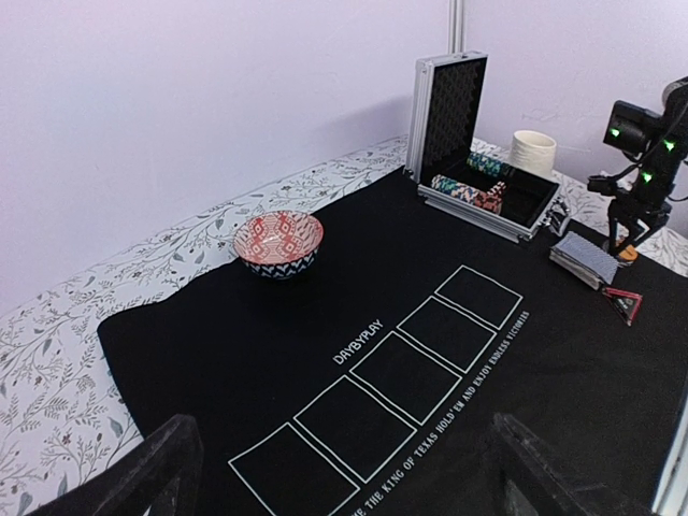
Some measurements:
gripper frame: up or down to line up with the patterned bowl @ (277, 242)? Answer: down
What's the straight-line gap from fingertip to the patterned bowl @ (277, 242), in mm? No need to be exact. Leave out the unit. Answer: 436
